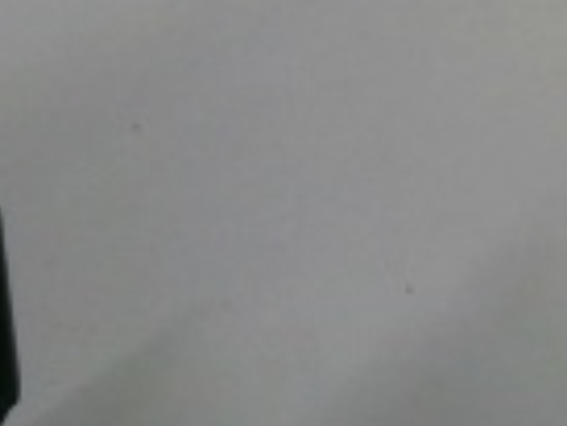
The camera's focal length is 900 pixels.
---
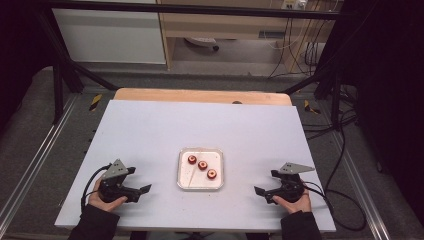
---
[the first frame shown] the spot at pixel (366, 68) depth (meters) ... 0.157
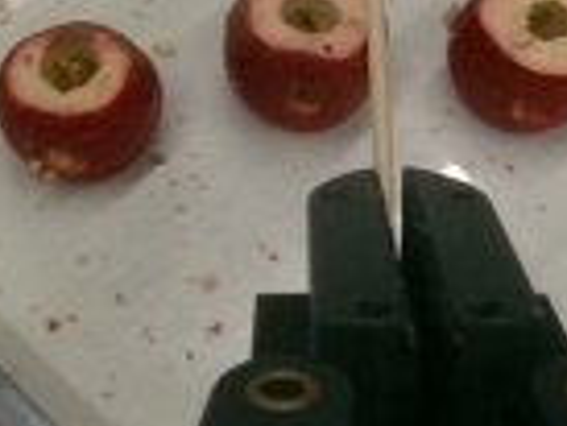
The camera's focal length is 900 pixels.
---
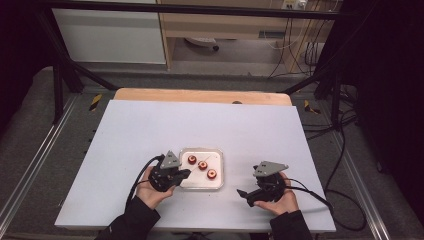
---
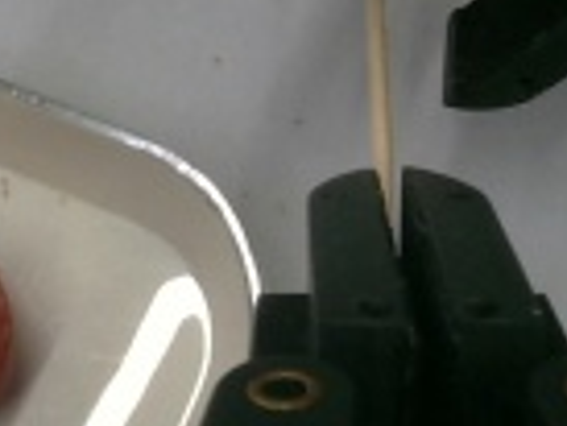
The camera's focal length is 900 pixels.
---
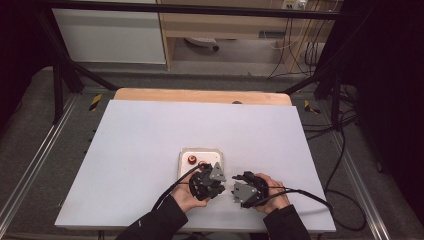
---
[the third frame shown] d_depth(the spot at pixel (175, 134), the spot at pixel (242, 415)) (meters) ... 0.107
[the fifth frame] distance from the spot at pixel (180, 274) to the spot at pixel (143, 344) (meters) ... 0.012
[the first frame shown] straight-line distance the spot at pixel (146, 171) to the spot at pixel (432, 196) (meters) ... 0.045
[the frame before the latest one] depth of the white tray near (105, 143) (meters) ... 0.133
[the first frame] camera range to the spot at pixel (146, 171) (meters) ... 0.142
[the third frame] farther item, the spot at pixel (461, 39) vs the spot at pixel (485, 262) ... spot at pixel (461, 39)
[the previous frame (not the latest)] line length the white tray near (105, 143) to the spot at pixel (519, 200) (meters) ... 0.067
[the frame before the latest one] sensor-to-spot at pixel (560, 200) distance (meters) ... 0.148
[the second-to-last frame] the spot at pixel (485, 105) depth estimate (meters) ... 0.130
